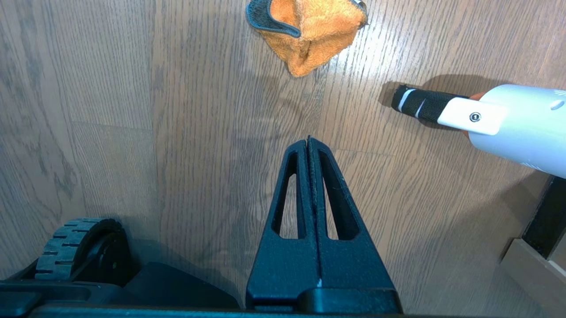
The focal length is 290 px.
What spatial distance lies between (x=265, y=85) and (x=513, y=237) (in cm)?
51.3

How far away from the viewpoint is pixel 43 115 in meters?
0.437

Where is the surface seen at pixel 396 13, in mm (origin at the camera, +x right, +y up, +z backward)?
(153, 193, -373)

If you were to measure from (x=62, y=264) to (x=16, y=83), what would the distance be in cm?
27.7

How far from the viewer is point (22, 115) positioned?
438 millimetres

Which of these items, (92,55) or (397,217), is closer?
(92,55)

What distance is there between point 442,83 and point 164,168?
0.444 m

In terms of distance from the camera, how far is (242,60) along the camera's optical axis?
39.8cm

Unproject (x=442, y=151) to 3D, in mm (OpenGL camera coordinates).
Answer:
(252, 11, -440)

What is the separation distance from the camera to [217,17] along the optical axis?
1.246 ft

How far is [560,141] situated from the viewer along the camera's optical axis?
0.774 ft

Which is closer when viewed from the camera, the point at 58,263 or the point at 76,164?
the point at 58,263

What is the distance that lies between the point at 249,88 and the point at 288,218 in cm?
22.2

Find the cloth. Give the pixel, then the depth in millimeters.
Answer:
(309, 31), 322 millimeters

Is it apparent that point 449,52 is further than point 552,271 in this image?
No

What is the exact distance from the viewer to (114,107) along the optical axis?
42.9 cm

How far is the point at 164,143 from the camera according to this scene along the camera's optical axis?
44.6 centimetres

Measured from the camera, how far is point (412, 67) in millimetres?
397
